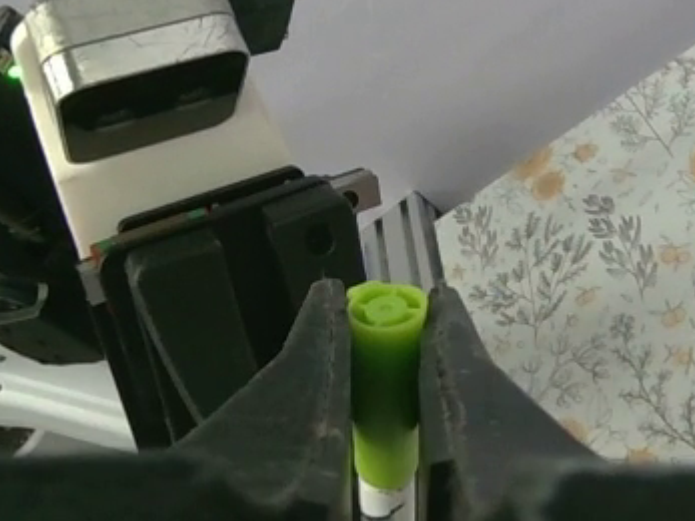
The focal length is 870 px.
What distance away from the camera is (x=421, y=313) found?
12.2 centimetres

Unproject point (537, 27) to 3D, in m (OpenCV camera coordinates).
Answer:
(0.152, -0.186, 0.674)

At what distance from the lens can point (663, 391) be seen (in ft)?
1.644

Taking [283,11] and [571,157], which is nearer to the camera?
[283,11]

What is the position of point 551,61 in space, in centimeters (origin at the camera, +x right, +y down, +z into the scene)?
(16.8, -16.4, 69.6)

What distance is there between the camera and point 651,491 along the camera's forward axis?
3.4 cm

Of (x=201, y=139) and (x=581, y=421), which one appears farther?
(x=581, y=421)

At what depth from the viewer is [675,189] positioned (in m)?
0.573

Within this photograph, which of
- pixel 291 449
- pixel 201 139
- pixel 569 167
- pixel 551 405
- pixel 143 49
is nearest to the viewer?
pixel 291 449

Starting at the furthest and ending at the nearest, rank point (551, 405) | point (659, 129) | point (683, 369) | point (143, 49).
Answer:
point (659, 129) → point (551, 405) → point (683, 369) → point (143, 49)

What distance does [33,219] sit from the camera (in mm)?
274

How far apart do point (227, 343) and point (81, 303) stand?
0.138 metres

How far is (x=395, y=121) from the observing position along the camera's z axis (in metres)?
0.731

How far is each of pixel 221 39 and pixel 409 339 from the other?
0.317 feet

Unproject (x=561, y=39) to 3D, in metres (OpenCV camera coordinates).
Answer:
(0.174, -0.179, 0.683)

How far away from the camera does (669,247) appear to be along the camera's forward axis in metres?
0.551

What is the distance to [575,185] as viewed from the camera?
64.3 centimetres

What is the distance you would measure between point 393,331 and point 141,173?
0.122m

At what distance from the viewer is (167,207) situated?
21.7cm

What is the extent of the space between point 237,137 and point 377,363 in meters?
0.132

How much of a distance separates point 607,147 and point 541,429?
593 mm

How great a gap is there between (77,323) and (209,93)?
6.12 inches
